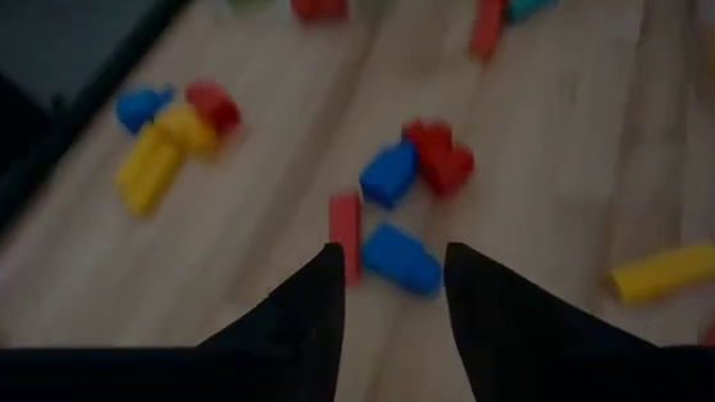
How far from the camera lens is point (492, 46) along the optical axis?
41.4 cm

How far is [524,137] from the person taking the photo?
0.37 meters

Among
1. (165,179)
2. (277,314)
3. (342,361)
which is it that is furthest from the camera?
(165,179)

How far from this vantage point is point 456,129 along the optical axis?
0.39 m

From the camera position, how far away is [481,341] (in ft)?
0.27

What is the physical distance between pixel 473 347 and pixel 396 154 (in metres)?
0.27

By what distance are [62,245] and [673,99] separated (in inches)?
22.86

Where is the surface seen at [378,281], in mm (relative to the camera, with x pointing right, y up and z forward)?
(17, -63, 331)

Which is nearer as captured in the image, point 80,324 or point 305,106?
point 80,324

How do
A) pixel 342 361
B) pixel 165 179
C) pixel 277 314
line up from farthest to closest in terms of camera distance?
pixel 165 179
pixel 342 361
pixel 277 314

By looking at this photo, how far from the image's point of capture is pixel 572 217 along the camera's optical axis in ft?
1.09

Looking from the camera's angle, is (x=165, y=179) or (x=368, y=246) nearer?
(x=368, y=246)

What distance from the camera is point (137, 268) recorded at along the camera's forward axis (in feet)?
1.20

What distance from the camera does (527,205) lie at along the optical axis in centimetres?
34.3

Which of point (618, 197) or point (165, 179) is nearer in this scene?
point (618, 197)

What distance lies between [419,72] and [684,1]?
0.941 feet

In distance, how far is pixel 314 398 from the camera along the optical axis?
73mm

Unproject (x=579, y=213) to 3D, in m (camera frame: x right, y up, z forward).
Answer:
(0.180, -0.010, 0.333)

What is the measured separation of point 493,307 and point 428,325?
24.7 centimetres

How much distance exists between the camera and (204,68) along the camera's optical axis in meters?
0.47

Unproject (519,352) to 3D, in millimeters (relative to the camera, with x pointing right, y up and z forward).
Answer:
(26, -25, 67)

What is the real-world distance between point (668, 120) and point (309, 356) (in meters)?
0.42

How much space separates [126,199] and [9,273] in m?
0.12
